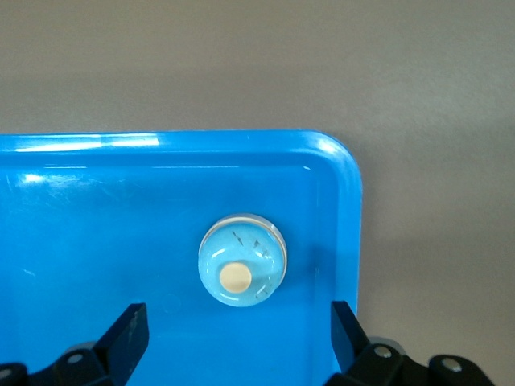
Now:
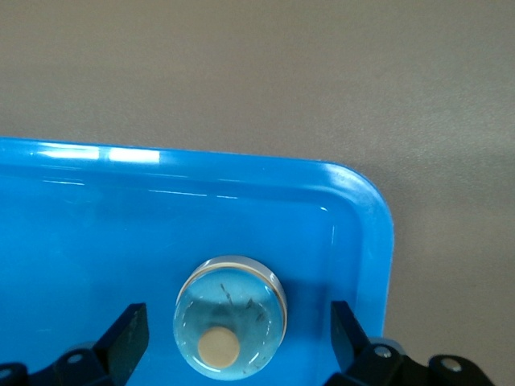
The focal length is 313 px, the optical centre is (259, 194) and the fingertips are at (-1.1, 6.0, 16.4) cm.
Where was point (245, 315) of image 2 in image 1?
[254, 252]
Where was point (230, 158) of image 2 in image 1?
[228, 134]
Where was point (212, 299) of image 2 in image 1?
[226, 244]
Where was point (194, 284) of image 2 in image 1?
[212, 236]
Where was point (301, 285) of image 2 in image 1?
[295, 234]
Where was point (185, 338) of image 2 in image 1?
[209, 274]
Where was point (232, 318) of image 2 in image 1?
[244, 256]
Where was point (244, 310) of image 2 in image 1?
[252, 249]
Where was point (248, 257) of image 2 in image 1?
[252, 213]
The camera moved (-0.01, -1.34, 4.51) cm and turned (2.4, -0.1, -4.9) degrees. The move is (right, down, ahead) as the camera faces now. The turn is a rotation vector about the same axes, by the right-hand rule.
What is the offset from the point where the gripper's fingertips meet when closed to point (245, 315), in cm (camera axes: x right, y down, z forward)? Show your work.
In image 1: (254, 252)
Lens distortion: small
Corrected for the turn = (254, 252) rotated by (-2.4, 0.1, 4.9) degrees = (249, 265)
Parallax in y = 265 - 315 = -50 px
Pixels from centre = 265 - 194 = 71 px
Depth = (focal length * move down - pixels from centre * move ahead) / parallax = (313 * (-1.34) - 71 * 4.51) / (-50) = (-419.42 - 320.21) / (-50) = -739.63 / (-50) = 14.8 cm
Right of the camera = (x - centre x) * depth / focal length = (245 - 259) * 14.8 / 313 = -0.7 cm
Down from the camera = (y - centre y) * depth / focal length = (315 - 194) * 14.8 / 313 = 5.7 cm
From the fingertips = (right, down, depth) - fingertips = (-0.7, 5.7, 14.8) - (-1.1, 6.0, 16.4) = (0.4, -0.3, -1.6) cm
Between the fingers? yes
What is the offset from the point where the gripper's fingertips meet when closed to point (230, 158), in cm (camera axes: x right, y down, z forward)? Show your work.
In image 1: (228, 134)
Lens distortion: small
Corrected for the turn = (228, 134) rotated by (-2.4, 0.1, 4.9) degrees = (233, 145)
Parallax in y = 145 - 158 = -13 px
Pixels from centre = 145 - 194 = -49 px
Depth = (focal length * move down - pixels from centre * move ahead) / parallax = (313 * (-1.34) - (-49) * 4.51) / (-13) = (-419.42 - (-220.99)) / (-13) = -198.43 / (-13) = 15.3 cm
Right of the camera = (x - centre x) * depth / focal length = (230 - 259) * 15.3 / 313 = -1.4 cm
Down from the camera = (y - centre y) * depth / focal length = (158 - 194) * 15.3 / 313 = -1.8 cm
From the fingertips = (right, down, depth) - fingertips = (-1.4, -1.8, 15.3) - (-1.1, 6.0, 16.4) = (-0.3, -7.8, -1.1) cm
Between the fingers? no
